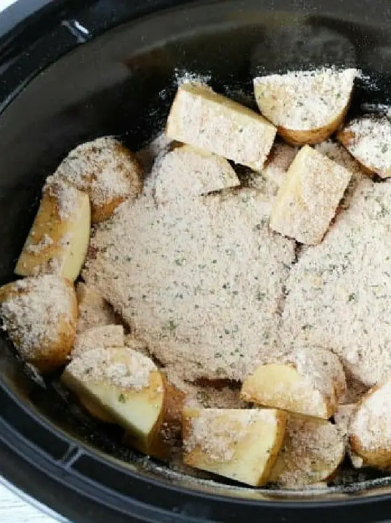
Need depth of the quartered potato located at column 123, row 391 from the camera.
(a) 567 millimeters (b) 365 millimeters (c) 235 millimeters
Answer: a
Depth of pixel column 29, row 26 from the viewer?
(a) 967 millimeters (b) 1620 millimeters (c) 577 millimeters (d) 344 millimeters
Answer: c
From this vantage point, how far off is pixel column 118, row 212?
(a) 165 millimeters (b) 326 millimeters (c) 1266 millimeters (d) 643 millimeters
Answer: d
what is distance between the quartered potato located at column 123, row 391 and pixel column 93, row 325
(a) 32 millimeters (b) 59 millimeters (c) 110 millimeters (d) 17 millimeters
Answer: b
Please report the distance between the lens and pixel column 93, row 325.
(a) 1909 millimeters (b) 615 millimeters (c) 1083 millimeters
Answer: b
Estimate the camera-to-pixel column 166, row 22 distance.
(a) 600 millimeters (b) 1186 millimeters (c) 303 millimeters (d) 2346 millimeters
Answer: a
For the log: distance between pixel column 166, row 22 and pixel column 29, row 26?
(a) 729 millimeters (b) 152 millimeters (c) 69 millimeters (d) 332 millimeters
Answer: c
